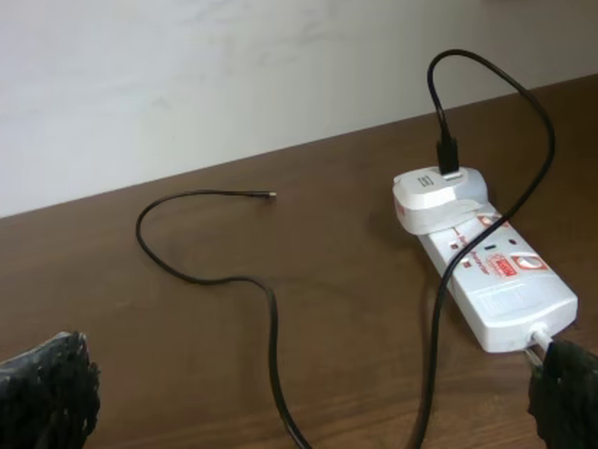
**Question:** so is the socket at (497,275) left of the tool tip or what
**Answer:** No

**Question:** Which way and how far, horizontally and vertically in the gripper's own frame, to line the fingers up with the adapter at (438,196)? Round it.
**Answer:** 9 centimeters to the right, 8 centimeters down

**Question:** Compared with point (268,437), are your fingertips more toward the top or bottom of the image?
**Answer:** Top

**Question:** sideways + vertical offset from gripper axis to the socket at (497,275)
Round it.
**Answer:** 12 centimeters to the right, 11 centimeters down

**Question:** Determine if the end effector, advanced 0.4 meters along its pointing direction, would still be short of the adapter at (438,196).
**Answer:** No

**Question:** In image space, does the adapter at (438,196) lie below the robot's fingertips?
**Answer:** No

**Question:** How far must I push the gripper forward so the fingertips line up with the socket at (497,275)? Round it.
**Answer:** 19 centimeters

